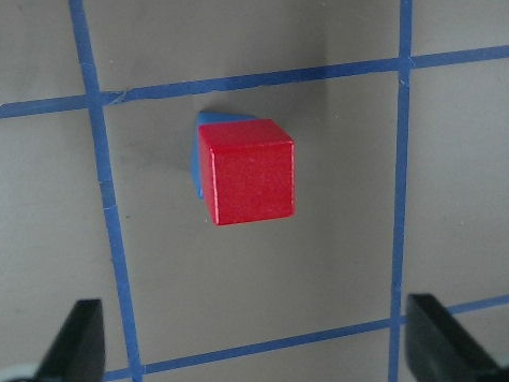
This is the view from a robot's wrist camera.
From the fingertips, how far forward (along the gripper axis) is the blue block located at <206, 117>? approximately 8.3 inches
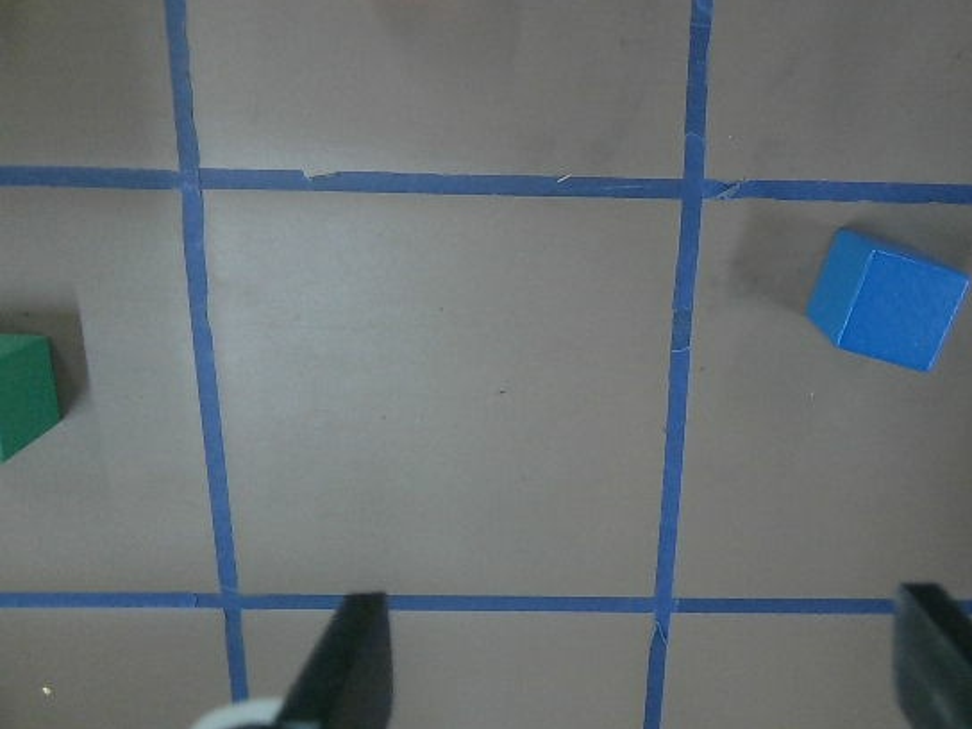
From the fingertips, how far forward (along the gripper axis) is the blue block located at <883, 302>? approximately 8.7 inches
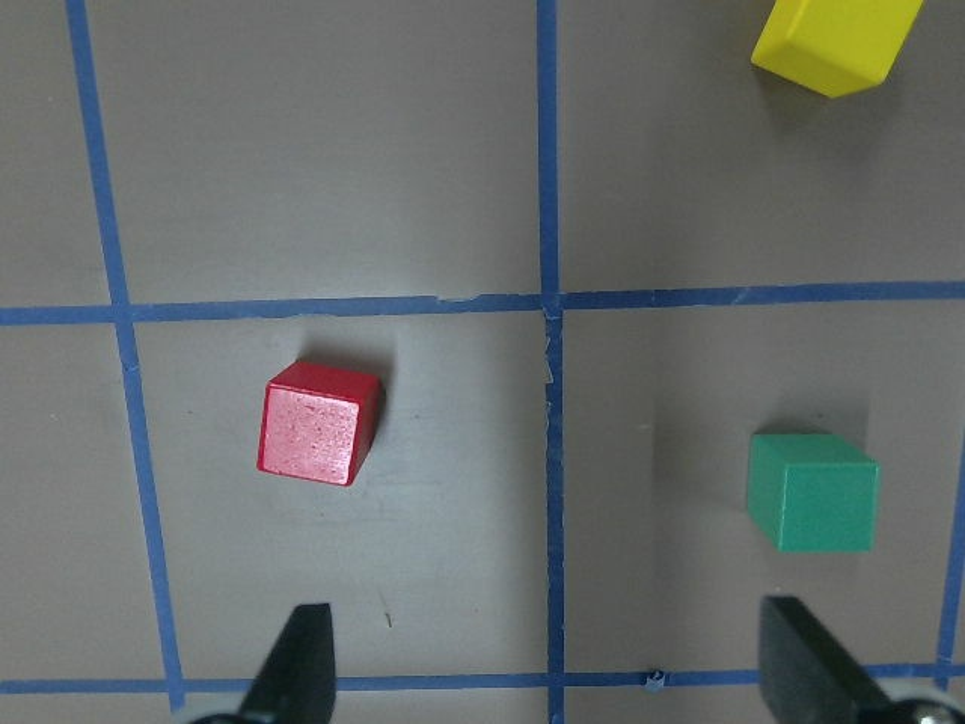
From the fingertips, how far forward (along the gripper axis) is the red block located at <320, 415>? approximately 7.5 inches
